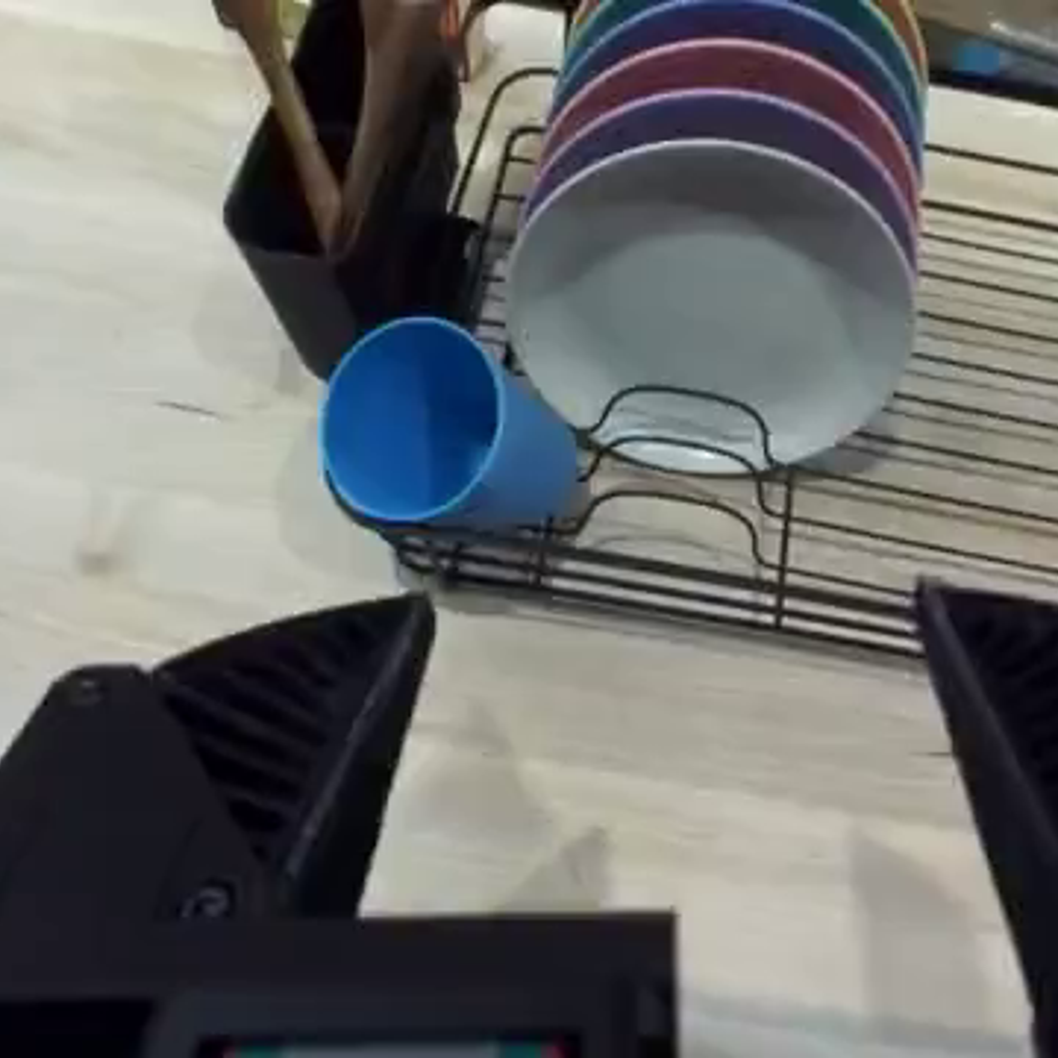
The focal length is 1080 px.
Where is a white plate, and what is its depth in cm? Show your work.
Pixel: (709, 265)
Edges: (509, 307), (912, 307)
Apparent size = 912 − 509 = 403 px
Physical size ≈ 17.0 cm
Depth = focal length × physical size ÷ apparent size = 1080 × 17.0 ÷ 403 = 45.6 cm
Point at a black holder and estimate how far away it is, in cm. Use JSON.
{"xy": [389, 280], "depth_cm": 44.8}
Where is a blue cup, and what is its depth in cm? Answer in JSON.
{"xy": [448, 445], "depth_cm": 46.3}
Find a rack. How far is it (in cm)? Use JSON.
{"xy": [1009, 483], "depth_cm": 53.8}
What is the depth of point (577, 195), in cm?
42.2
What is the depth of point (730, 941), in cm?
43.4
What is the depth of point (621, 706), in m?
0.470
